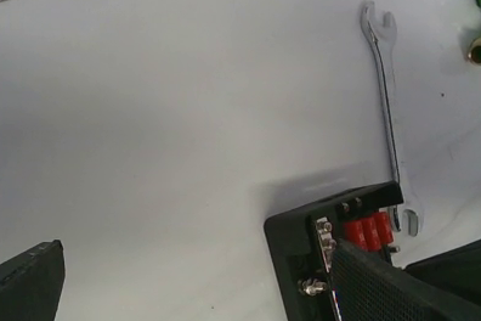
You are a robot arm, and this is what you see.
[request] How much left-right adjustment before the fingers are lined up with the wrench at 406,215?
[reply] 159mm to the right
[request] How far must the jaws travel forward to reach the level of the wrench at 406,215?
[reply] approx. 125mm
